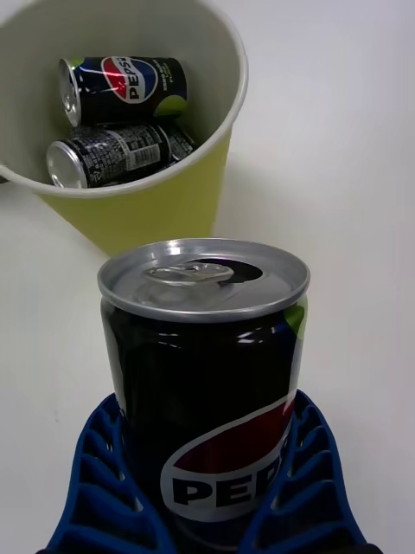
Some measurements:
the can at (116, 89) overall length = 112 millimetres
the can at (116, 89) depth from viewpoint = 286 millimetres
